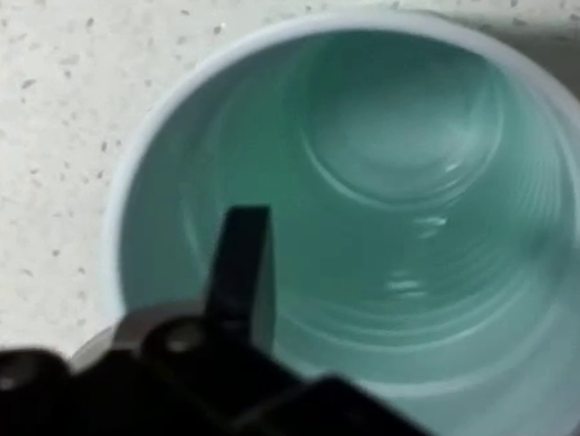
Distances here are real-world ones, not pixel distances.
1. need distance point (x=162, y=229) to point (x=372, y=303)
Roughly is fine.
64 mm
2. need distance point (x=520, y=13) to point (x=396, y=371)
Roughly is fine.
113 mm
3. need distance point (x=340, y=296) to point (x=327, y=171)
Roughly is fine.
59 mm
